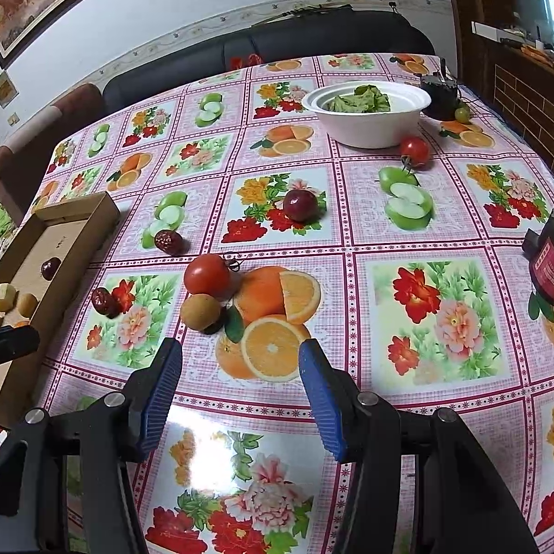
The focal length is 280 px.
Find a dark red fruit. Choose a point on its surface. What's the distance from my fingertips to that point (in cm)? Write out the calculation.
Where the fingertips would meet: pixel (240, 349), depth ≈ 12.9 cm
Dark red fruit: pixel (299, 206), depth ≈ 22.8 cm
Forward = object depth - fingertip depth = 22.8 - 12.9 = 9.9 cm
Right of the fingertips ≈ 4.9 cm
Down from the fingertips ≈ -9.0 cm
Straight-line distance = √(forward² + right² + down²) = √(9.9² + 4.9² + (-9.0)²) = 14.2 cm
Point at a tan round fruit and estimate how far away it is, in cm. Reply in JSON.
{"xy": [201, 312], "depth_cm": 19.1}
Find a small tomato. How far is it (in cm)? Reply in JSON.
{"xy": [414, 149], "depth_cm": 22.0}
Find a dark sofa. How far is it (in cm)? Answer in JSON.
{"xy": [323, 41], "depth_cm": 97.6}
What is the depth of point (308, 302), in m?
0.191
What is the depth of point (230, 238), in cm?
25.4
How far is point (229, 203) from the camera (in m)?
0.284
